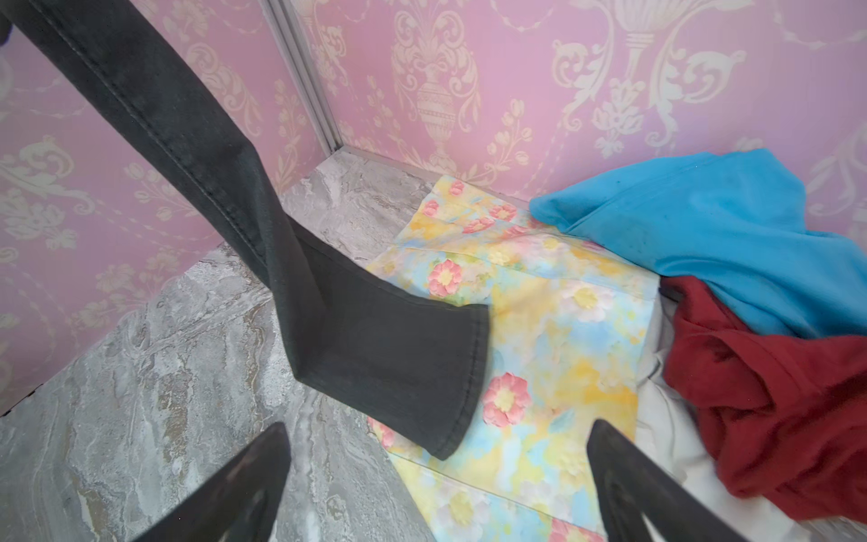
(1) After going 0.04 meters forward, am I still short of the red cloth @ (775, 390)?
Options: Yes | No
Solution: Yes
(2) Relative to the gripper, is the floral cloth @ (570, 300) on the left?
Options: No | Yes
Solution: No
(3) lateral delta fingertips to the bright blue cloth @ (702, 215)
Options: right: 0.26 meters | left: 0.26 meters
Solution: right: 0.26 meters
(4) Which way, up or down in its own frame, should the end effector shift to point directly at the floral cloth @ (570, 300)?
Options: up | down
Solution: down
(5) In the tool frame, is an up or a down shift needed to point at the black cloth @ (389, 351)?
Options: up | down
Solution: down
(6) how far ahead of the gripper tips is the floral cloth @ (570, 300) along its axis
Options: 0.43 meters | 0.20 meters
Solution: 0.20 meters
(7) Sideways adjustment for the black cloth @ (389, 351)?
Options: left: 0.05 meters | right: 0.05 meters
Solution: left: 0.05 meters
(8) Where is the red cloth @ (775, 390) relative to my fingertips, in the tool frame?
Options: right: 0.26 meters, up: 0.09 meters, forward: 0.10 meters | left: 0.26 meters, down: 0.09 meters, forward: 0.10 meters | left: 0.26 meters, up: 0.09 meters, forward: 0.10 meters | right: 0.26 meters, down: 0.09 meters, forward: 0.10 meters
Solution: right: 0.26 meters, down: 0.09 meters, forward: 0.10 meters
